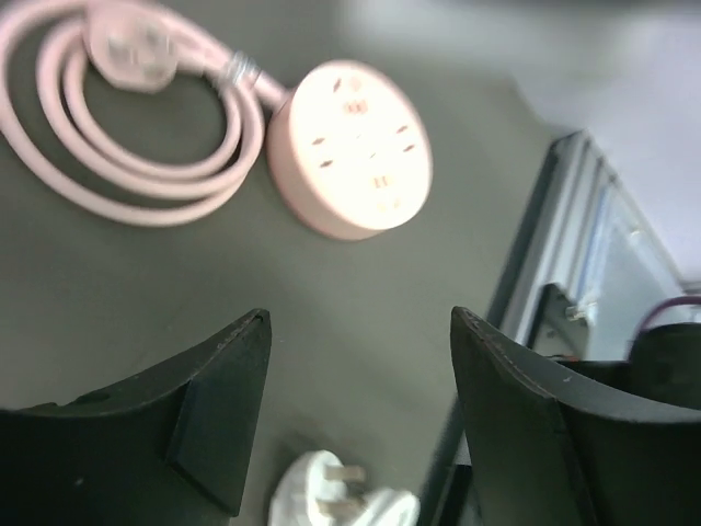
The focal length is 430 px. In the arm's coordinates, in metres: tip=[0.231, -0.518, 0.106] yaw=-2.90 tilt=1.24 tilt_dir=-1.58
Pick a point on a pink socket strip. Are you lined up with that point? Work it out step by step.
Pink socket strip: pixel (121, 35)
Spot straight below the gripper: (259, 341)
Gap right in the image ≈ -0.084 m
Gap up in the image ≈ 0.126 m
Image right, in the arm's axes = (cos(yaw), sin(yaw)) = (cos(-2.90), sin(-2.90)) = (-0.971, -0.239)
Image up, in the arm's axes = (-sin(yaw), cos(yaw)) = (0.239, -0.971)
Move = gap right × image right + gap up × image up = -0.084 × (-0.971, -0.239) + 0.126 × (0.239, -0.971) = (0.112, -0.102) m
Goal = tip + move = (0.231, -0.518) + (0.112, -0.102) = (0.343, -0.620) m
Distance to move = √(0.112² + (-0.102)²) = 0.151 m
Lined up (within 0.02 m)? 0.151 ≥ 0.02, so no
